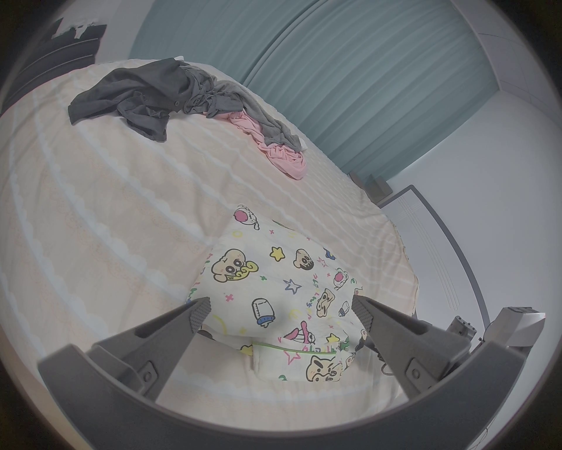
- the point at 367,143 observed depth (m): 1.241
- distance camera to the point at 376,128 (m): 1.124
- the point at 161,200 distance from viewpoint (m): 0.174
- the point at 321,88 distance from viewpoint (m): 0.978
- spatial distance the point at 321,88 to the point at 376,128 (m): 0.619
